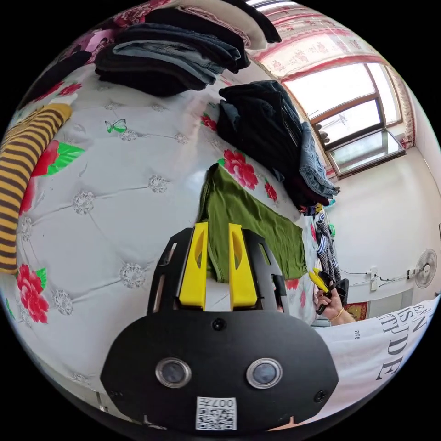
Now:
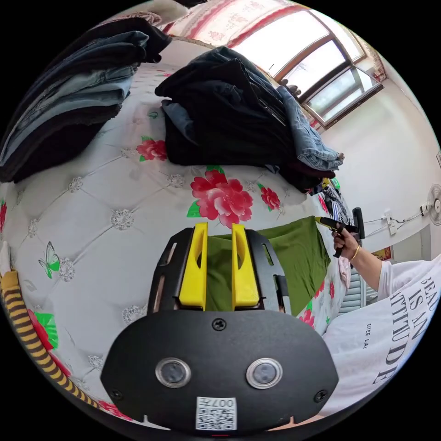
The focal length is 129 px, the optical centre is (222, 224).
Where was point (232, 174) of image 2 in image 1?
[250, 161]
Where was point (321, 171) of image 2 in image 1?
[317, 194]
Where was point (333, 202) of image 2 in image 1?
[323, 236]
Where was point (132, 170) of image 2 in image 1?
[193, 124]
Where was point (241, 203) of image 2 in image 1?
[250, 178]
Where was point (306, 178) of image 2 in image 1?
[303, 195]
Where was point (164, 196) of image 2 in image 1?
[207, 145]
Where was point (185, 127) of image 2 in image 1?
[235, 118]
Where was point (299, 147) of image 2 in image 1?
[302, 163]
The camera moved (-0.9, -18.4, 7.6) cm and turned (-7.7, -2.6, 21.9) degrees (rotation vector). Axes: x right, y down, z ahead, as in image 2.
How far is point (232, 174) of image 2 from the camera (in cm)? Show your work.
In image 1: (250, 161)
Lens distortion: too large to triangulate
Depth by eye ≈ 33.7 cm
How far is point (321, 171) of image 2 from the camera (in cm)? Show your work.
In image 1: (317, 194)
Lens distortion: too large to triangulate
Depth by eye ≈ 43.9 cm
